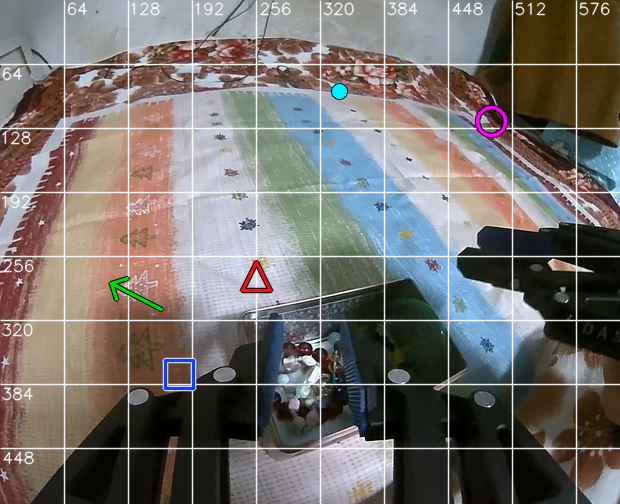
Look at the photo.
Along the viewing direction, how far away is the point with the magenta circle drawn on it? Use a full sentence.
From where the picture was taken, the point with the magenta circle drawn on it is about 94.9 centimeters away.
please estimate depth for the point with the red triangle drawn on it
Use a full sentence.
The distance from the camera to the point with the red triangle drawn on it is 28.2 centimeters.
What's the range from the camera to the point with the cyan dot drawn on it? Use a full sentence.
The camera depth at the point with the cyan dot drawn on it is 76.1 centimeters.
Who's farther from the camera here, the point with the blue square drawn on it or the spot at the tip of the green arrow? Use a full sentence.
Measured from the camera, the farther of the point with the blue square drawn on it and the spot at the tip of the green arrow is the spot at the tip of the green arrow.
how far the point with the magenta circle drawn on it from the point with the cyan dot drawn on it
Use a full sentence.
Taking depth into account, the point with the magenta circle drawn on it and the point with the cyan dot drawn on it are 71.7 centimeters apart.
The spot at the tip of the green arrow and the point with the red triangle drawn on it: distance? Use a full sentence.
The 3D distance between the spot at the tip of the green arrow and the point with the red triangle drawn on it comes to 15.3 centimeters.
